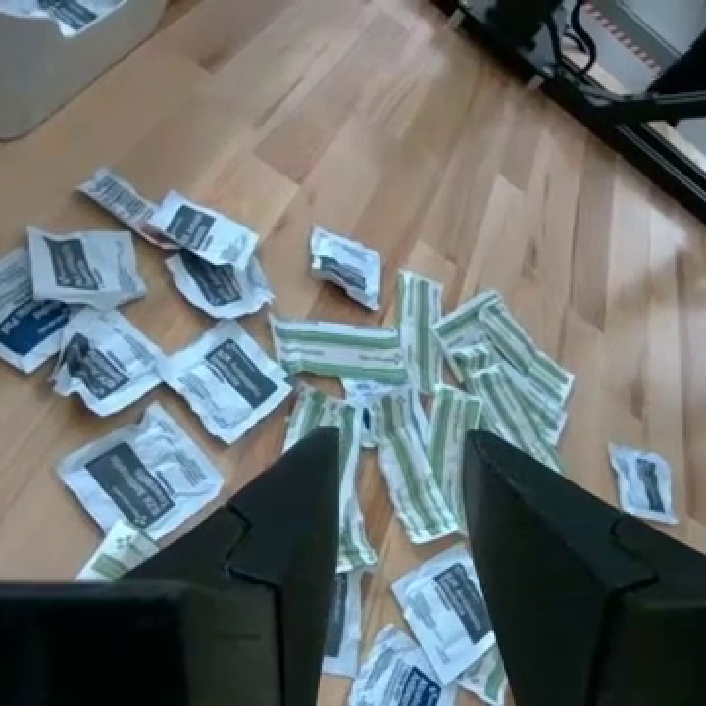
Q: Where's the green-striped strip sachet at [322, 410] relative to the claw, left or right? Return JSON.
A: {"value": "left"}
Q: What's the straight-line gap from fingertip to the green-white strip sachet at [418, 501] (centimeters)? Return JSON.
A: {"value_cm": 24}
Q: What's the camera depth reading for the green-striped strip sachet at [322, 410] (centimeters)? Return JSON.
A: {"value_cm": 33}
